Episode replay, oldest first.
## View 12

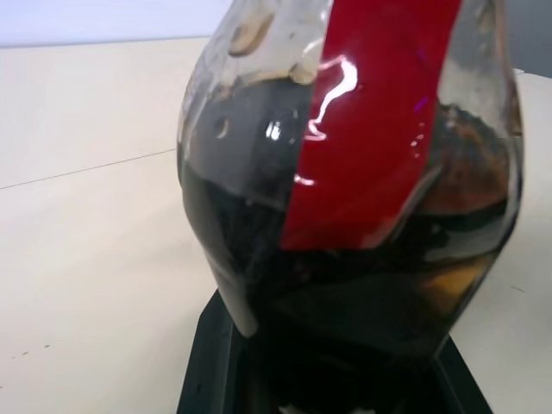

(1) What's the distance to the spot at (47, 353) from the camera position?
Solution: The camera is 5.6 in from the spot at (47, 353).
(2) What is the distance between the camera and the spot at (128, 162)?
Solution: That's 10.7 in.
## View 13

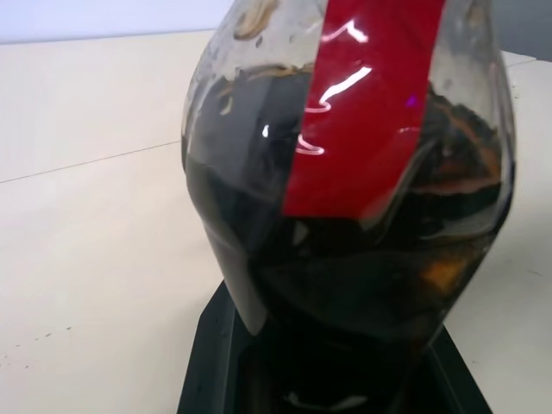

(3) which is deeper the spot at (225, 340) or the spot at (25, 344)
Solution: The spot at (25, 344) is the more distant one.
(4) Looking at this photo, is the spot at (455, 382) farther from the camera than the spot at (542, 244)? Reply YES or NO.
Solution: NO
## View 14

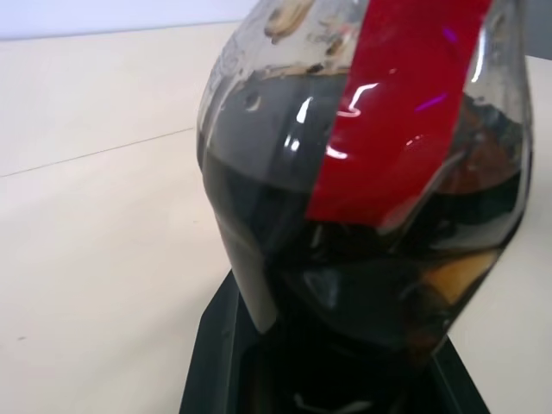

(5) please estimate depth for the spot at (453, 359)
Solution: Roughly 2.6 in.
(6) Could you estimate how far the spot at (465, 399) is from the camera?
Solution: 2.5 in from the camera.
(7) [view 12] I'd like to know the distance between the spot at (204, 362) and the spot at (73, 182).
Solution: It's about 9.2 in.
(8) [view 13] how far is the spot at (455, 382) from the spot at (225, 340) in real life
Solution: roughly 1.7 in
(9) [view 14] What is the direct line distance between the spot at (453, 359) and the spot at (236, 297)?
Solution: Close to 1.8 in.
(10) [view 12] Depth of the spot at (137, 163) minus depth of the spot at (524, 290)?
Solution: Looks like 3.6 in.
